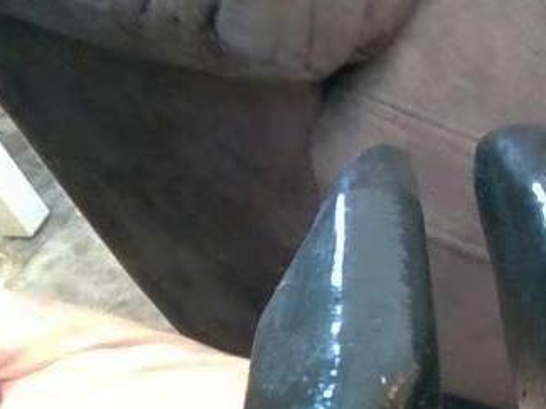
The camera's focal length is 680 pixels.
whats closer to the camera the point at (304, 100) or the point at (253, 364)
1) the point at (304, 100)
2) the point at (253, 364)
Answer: 2
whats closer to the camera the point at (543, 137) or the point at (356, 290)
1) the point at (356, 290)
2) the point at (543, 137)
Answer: 1
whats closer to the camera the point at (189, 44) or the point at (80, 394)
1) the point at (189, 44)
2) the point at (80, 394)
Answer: 1
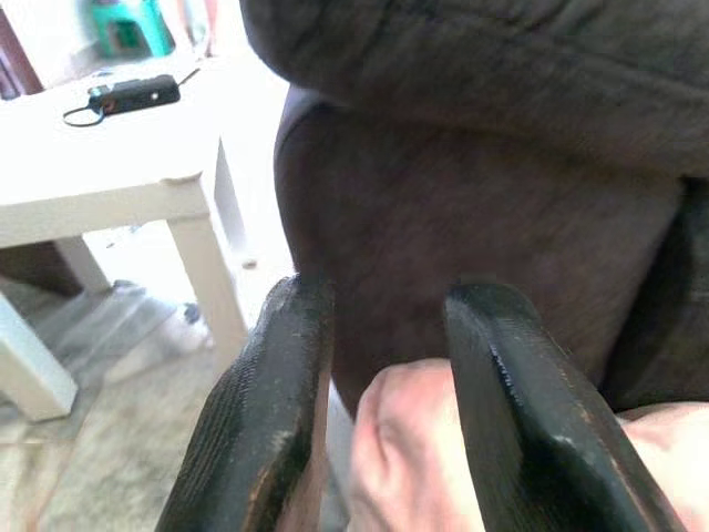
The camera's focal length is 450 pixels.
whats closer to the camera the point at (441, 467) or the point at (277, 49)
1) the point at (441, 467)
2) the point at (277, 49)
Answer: 2
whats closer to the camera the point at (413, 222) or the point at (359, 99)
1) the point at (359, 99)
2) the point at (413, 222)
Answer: 1
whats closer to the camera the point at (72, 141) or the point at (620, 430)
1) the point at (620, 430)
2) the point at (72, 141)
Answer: 1
